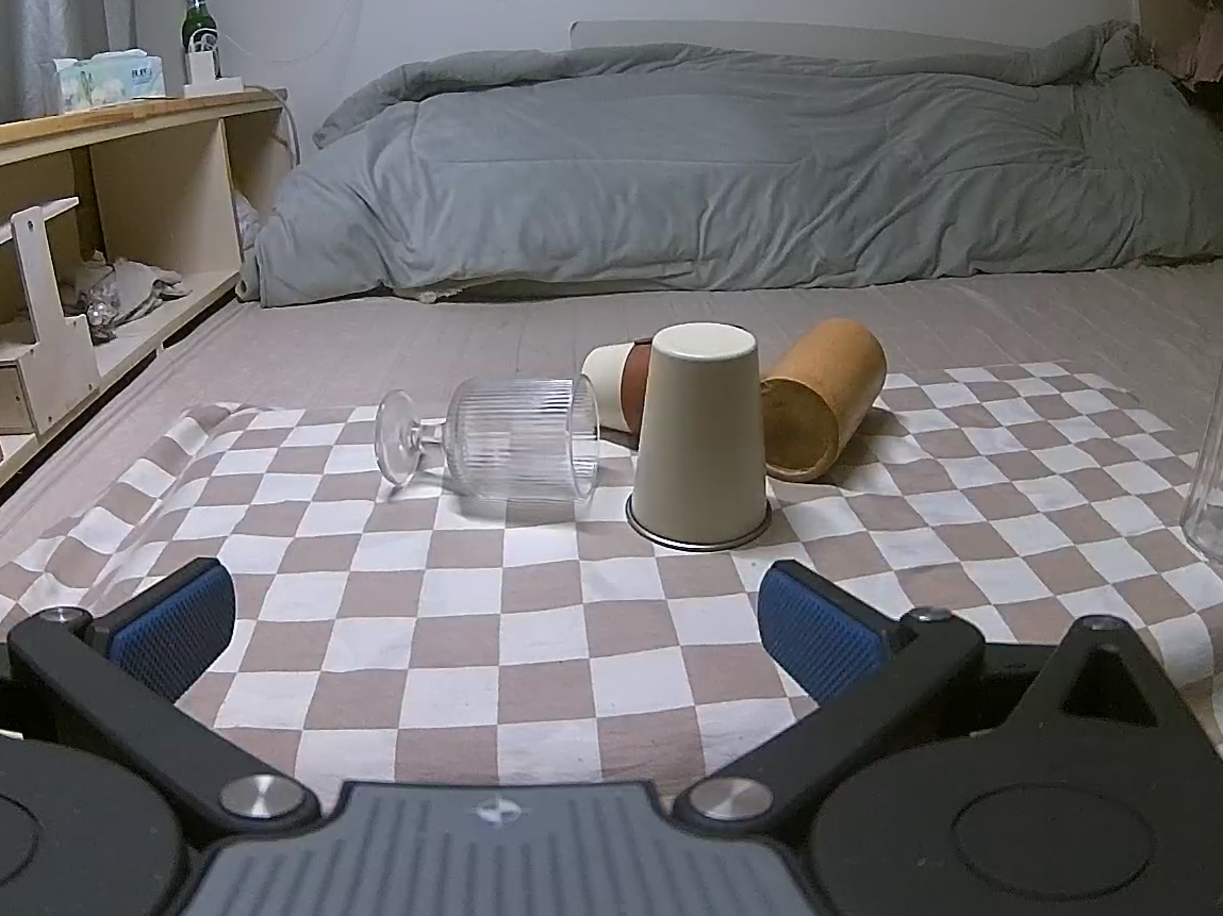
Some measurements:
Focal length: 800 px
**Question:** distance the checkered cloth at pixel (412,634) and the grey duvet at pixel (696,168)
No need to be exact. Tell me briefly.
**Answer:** roughly 942mm

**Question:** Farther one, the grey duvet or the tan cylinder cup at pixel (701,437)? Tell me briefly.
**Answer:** The grey duvet sits farther back.

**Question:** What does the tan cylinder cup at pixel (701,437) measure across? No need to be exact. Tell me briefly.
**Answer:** It measures about 64mm.

